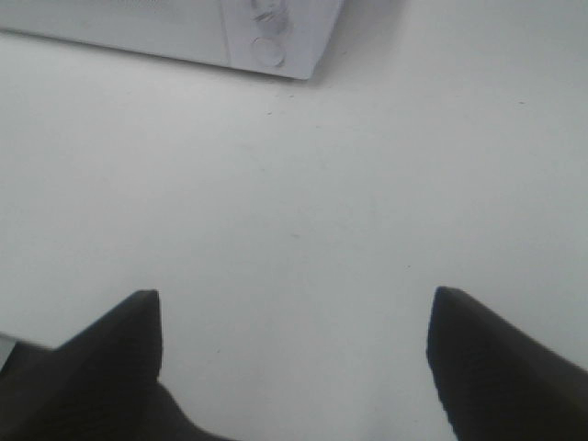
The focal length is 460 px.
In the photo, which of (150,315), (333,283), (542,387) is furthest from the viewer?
(333,283)

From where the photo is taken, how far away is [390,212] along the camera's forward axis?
411 mm

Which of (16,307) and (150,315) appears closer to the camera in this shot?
(150,315)

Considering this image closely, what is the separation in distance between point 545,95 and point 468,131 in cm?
10.2

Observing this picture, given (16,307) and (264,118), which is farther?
(264,118)

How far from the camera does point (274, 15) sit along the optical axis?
43.5 centimetres

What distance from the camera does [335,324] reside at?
356 millimetres

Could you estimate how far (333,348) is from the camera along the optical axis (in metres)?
0.346

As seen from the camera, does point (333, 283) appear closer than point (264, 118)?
Yes

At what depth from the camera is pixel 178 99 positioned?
50.7 cm

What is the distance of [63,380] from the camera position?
76 mm

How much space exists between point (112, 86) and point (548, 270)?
1.557ft

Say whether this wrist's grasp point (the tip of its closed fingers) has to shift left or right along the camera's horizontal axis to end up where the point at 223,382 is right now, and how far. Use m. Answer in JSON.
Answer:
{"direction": "left", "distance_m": 0.051}

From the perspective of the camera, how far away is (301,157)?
454mm

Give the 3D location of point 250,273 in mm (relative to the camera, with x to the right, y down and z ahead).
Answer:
(-36, 60, 386)

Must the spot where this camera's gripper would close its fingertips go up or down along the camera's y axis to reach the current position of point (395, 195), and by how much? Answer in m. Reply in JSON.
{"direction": "up", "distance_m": 0.038}

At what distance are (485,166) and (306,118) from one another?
18.3 cm

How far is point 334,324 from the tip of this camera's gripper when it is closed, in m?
0.246

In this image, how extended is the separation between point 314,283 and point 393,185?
0.407 feet

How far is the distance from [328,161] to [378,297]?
0.480 feet

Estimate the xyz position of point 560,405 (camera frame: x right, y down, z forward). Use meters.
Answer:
(0.039, 0.030, 0.068)

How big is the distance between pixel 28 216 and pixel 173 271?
159 mm

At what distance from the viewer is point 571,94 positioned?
19.11 inches

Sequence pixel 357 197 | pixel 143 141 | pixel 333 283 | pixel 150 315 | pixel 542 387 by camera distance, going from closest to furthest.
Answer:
1. pixel 542 387
2. pixel 150 315
3. pixel 333 283
4. pixel 357 197
5. pixel 143 141

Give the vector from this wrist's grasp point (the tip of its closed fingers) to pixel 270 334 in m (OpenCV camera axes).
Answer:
(-0.018, 0.071, 0.235)

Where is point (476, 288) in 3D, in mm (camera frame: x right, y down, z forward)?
(145, 68, 367)

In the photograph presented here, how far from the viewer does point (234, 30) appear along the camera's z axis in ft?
1.534
